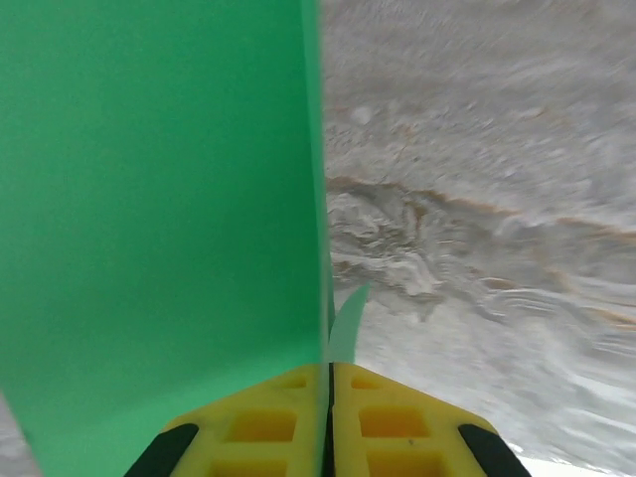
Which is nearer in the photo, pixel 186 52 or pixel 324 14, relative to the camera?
pixel 186 52

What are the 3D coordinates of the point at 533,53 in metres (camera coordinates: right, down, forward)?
(0.103, -0.091, 0.189)

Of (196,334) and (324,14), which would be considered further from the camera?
(324,14)

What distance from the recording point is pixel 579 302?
182 millimetres

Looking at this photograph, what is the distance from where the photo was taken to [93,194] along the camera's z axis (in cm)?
19.5

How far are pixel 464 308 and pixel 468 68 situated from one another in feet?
0.405

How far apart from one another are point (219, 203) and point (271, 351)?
79 mm

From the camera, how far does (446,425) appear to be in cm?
6.3

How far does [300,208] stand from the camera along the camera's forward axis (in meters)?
0.203

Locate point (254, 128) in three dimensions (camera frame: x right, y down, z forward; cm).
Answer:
(-3.5, -5.6, 19.8)

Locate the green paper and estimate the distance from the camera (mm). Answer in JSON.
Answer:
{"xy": [159, 220], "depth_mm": 196}

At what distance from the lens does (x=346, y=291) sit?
8.61 inches

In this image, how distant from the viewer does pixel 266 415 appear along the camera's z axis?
0.071 meters

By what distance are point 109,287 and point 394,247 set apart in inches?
5.83

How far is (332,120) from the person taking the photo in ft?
0.730

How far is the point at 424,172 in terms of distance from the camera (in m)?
0.206

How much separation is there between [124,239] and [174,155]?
4.9 cm
